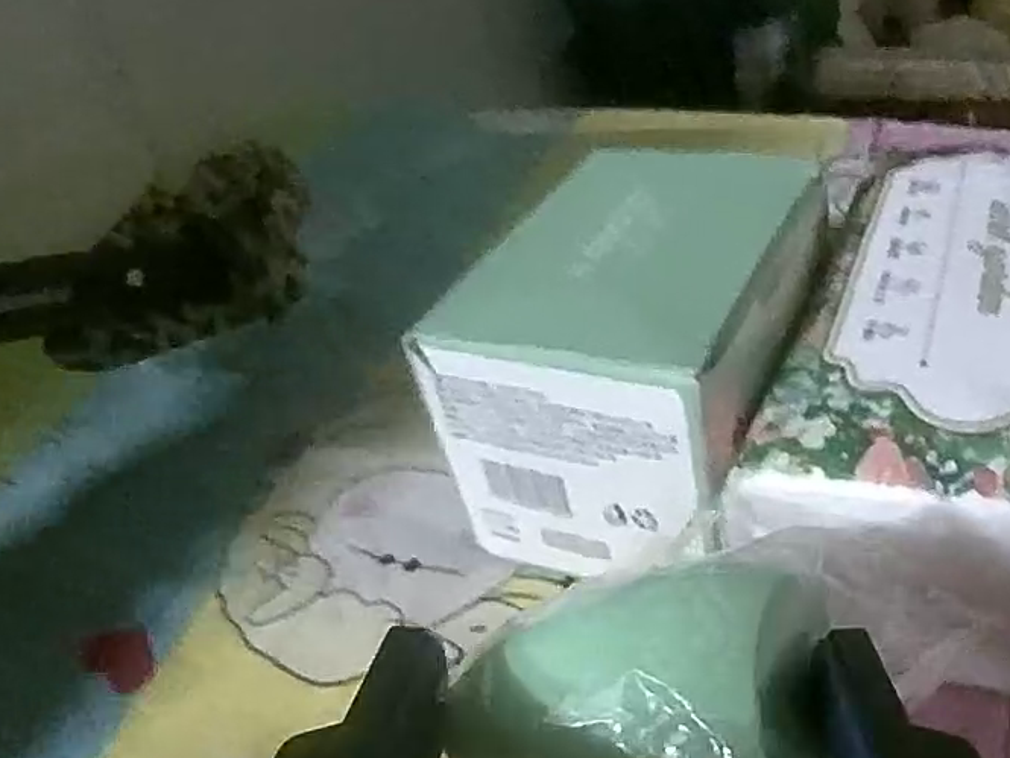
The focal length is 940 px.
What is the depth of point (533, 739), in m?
0.11
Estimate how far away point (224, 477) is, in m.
0.26
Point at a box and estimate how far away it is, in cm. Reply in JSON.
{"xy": [591, 372], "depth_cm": 17.1}
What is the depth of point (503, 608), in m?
0.21
